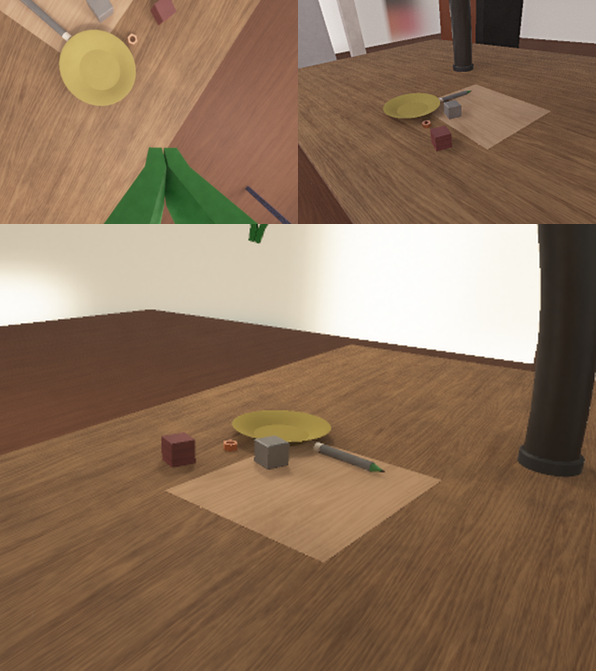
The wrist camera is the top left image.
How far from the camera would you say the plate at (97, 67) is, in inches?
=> 12.6
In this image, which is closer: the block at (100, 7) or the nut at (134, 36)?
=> block
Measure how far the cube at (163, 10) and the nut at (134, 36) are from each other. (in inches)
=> 3.0
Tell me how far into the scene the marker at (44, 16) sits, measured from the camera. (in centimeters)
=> 26.5
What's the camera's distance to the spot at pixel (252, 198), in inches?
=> 65.9
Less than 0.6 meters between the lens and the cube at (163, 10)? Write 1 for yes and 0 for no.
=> 1
